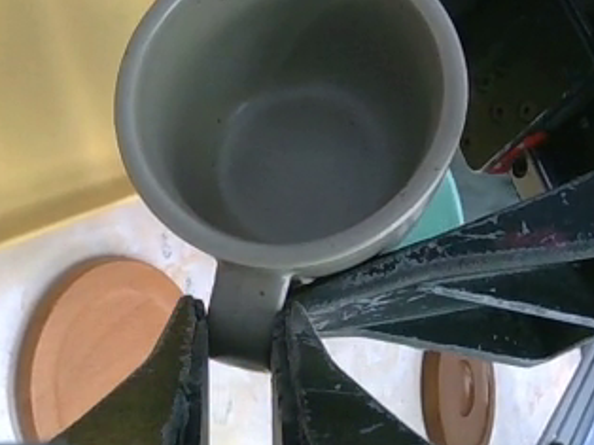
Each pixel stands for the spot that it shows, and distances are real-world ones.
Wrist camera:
**Question:** need distance the spot at pixel (x=581, y=387) to the spot at pixel (x=21, y=296)
Answer in a sentence.
**Answer:** The vector from the spot at pixel (x=581, y=387) to the spot at pixel (x=21, y=296) has a length of 0.724m.

**Question:** Tell me the distance from the viewpoint to the spot at pixel (x=17, y=275). Answer in a sentence.
**Answer:** Relative to the camera, the spot at pixel (x=17, y=275) sits at a depth of 0.243m.

**Question:** How far is the spot at pixel (x=271, y=197) from where the picture was taken? Answer in a sentence.
**Answer:** The spot at pixel (x=271, y=197) sits 0.169m from the camera.

**Question:** How far does the camera sit from the spot at pixel (x=434, y=266)? Answer in a sentence.
**Answer:** The distance from the camera to the spot at pixel (x=434, y=266) is 0.144m.

**Question:** Using depth, how far is the spot at pixel (x=271, y=197) from the spot at pixel (x=27, y=419)? Answer in a sentence.
**Answer:** The Euclidean distance from the spot at pixel (x=271, y=197) to the spot at pixel (x=27, y=419) measures 0.129m.

